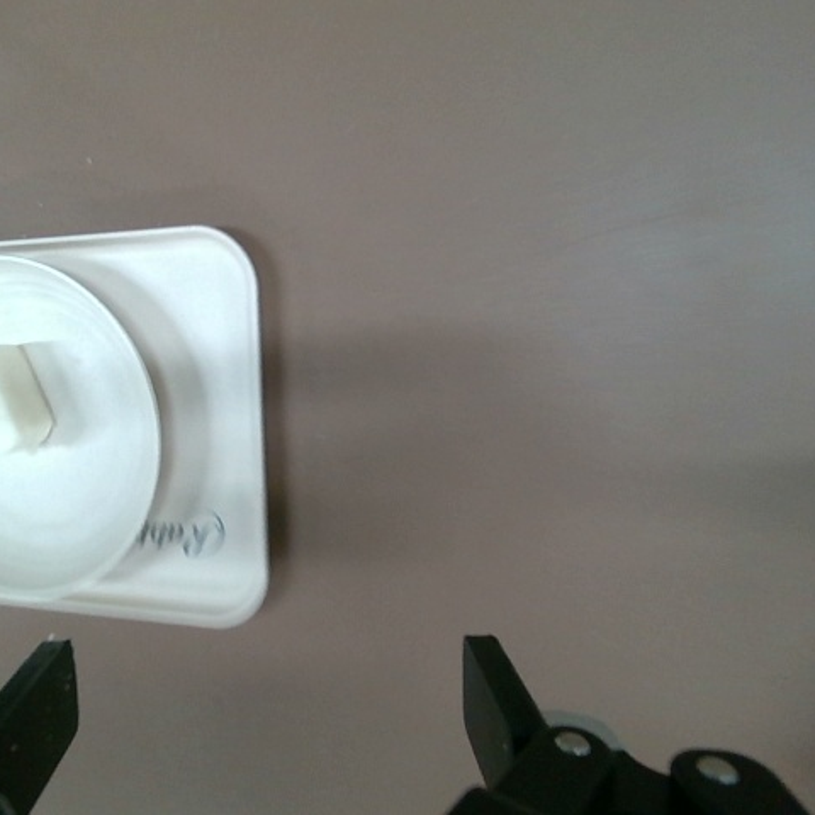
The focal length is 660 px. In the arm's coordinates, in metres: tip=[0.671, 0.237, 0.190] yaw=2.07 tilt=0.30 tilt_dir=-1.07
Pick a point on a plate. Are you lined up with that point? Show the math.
Plate: at (97, 477)
Spot straight below the gripper: (398, 480)
Gap right in the image ≈ -0.177 m
Gap up in the image ≈ -0.005 m
Image right, in the arm's axes = (cos(yaw), sin(yaw)) = (cos(2.07), sin(2.07)) = (-0.479, 0.878)
Image up, in the arm's axes = (-sin(yaw), cos(yaw)) = (-0.878, -0.479)
Move = gap right × image right + gap up × image up = -0.177 × (-0.479, 0.878) + (-0.005) × (-0.878, -0.479) = (0.089, -0.153) m
New position = tip + move = (0.671, 0.237) + (0.089, -0.153) = (0.760, 0.084) m
Length of the move = √(0.089² + (-0.153)²) = 0.177 m
Lined up (within 0.02 m)? 0.177 ≥ 0.02, so no
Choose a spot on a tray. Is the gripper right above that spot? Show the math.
Tray: at (218, 340)
Spot straight below the gripper: (398, 480)
Gap right in the image ≈ -0.097 m
Gap up in the image ≈ 0.075 m
Image right, in the arm's axes = (cos(yaw), sin(yaw)) = (cos(2.07), sin(2.07)) = (-0.479, 0.878)
Image up, in the arm's axes = (-sin(yaw), cos(yaw)) = (-0.878, -0.479)
Move = gap right × image right + gap up × image up = -0.097 × (-0.479, 0.878) + 0.075 × (-0.878, -0.479) = (-0.019, -0.121) m
New position = tip + move = (0.671, 0.237) + (-0.019, -0.121) = (0.652, 0.116) m
Length of the move = √((-0.019)² + (-0.121)²) = 0.122 m
Lined up (within 0.02 m)? 0.122 ≥ 0.02, so no
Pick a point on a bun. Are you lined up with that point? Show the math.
Bun: at (4, 401)
Spot straight below the gripper: (398, 480)
Gap right in the image ≈ -0.225 m
Gap up in the image ≈ 0.042 m
Image right, in the arm's axes = (cos(yaw), sin(yaw)) = (cos(2.07), sin(2.07)) = (-0.479, 0.878)
Image up, in the arm's axes = (-sin(yaw), cos(yaw)) = (-0.878, -0.479)
Move = gap right × image right + gap up × image up = -0.225 × (-0.479, 0.878) + 0.042 × (-0.878, -0.479) = (0.071, -0.218) m
New position = tip + move = (0.671, 0.237) + (0.071, -0.218) = (0.742, 0.019) m
Length of the move = √(0.071² + (-0.218)²) = 0.229 m
Lined up (within 0.02 m)? 0.229 ≥ 0.02, so no
